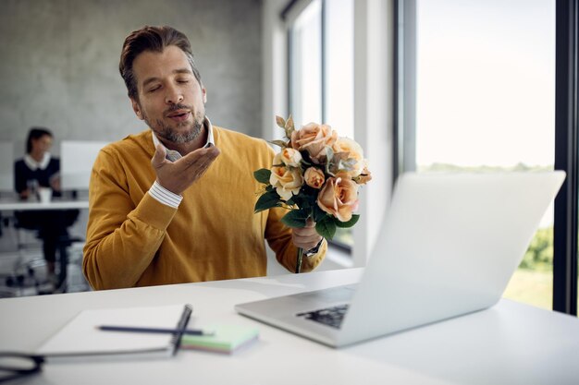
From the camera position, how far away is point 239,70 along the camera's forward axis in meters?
5.62

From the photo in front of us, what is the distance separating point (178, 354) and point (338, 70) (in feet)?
10.7

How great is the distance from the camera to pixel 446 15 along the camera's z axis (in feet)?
7.95

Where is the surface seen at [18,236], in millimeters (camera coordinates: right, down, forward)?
(-2670, 437, 4547)

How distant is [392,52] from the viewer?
284 centimetres

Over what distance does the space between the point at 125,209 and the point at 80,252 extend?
3.26 metres

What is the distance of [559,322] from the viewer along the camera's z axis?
766mm

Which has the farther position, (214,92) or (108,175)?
(214,92)

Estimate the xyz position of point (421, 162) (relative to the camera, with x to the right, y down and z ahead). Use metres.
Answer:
(0.76, -0.17, 2.68)

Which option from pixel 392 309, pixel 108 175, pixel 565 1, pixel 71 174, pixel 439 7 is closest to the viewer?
pixel 392 309

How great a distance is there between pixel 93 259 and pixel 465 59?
194 cm

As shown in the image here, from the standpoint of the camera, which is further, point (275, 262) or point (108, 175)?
point (275, 262)

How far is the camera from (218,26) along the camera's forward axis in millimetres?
5543

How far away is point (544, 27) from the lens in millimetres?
1792

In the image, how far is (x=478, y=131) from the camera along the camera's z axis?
86.7 inches

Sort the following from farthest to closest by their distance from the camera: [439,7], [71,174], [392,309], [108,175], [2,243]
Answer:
[2,243] > [71,174] > [439,7] > [108,175] > [392,309]

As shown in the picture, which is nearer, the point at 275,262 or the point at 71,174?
the point at 275,262

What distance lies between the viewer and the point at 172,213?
1095 mm

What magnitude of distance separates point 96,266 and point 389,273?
0.85 meters

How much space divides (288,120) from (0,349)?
650mm

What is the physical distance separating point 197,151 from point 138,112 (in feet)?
1.80

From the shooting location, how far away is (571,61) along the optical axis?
1.64 m

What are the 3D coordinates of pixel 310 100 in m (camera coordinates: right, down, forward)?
(0.20, -0.88, 4.41)
